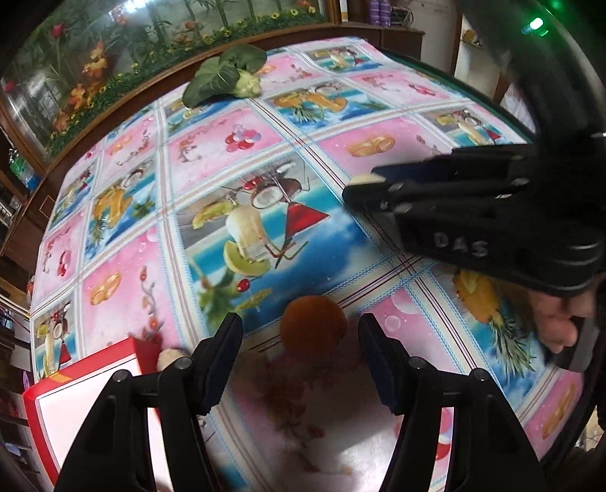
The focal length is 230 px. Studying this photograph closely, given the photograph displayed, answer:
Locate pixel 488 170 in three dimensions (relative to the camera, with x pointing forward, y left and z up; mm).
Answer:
(96, -109, 49)

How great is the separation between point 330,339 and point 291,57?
481mm

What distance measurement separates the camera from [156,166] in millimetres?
234

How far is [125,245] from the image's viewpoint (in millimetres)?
181

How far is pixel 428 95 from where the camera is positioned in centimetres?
24.7

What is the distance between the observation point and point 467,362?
105 millimetres

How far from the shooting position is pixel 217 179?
0.200 meters

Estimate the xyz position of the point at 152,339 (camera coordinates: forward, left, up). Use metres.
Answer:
(0.138, 0.108, -0.061)

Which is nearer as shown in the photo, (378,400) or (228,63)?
(378,400)

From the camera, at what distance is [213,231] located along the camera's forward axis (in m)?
0.172

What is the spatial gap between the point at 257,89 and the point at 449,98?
29.2 cm

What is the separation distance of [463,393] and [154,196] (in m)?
0.284

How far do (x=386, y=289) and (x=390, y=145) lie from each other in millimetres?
144

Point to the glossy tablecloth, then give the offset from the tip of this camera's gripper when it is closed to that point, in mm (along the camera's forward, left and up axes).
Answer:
(212, 159), offset (87, 92, 136)

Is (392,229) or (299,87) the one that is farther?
(299,87)

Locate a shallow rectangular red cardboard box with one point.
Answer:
(76,386)

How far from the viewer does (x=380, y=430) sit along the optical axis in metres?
0.097

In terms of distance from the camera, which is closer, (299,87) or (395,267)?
(395,267)

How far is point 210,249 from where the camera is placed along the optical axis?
165 millimetres
